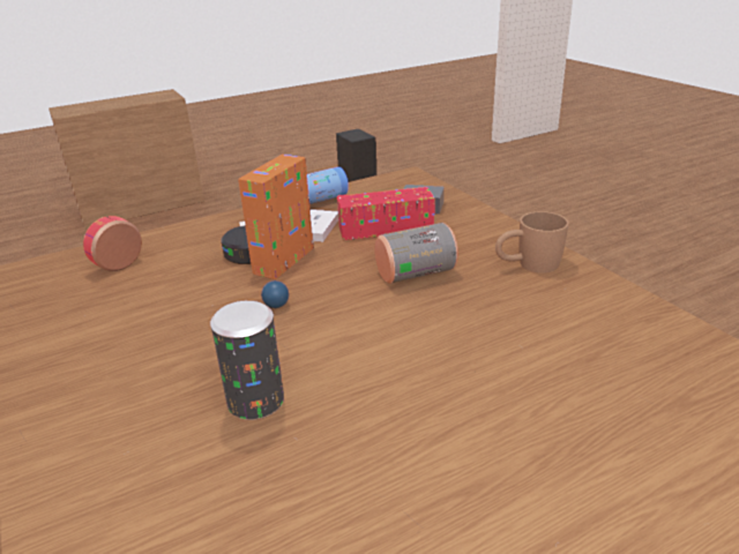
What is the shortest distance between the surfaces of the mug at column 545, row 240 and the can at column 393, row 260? About 6 cm.
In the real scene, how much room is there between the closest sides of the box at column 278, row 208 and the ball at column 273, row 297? About 6 cm.
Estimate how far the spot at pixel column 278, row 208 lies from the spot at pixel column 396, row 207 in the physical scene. About 22 cm.
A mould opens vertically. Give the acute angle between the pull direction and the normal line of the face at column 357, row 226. About 90°.
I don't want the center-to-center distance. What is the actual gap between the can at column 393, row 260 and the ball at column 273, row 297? About 15 cm.
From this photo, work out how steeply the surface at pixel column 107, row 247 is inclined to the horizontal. About 90°.
